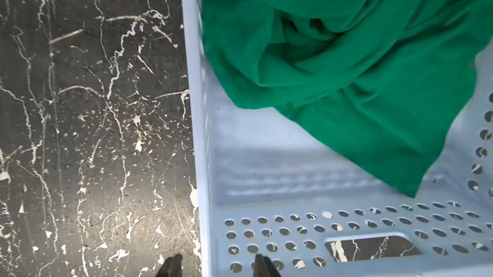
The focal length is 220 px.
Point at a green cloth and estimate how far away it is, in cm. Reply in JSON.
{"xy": [349, 28], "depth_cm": 16.1}
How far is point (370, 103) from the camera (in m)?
0.19
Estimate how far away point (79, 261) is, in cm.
22.9
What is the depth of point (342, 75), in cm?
17.6
